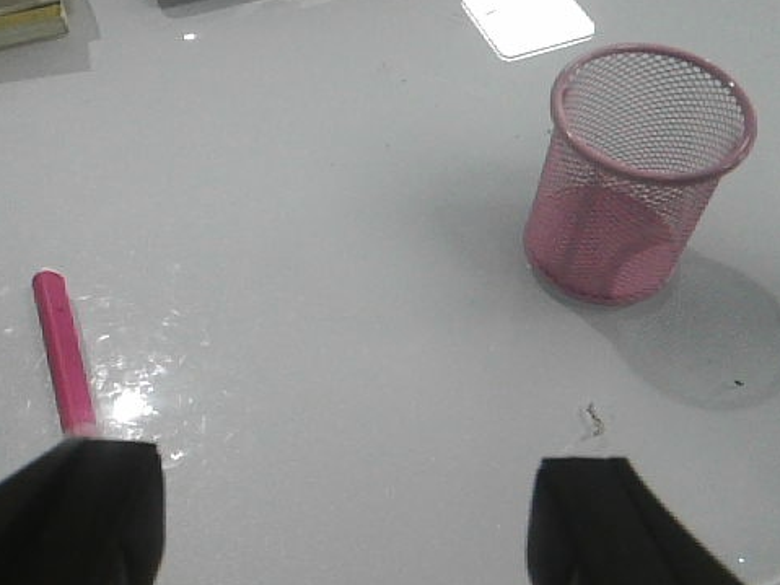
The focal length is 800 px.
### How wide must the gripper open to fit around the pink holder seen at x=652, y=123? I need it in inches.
3.1 in.

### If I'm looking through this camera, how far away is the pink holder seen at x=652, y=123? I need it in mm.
399 mm.

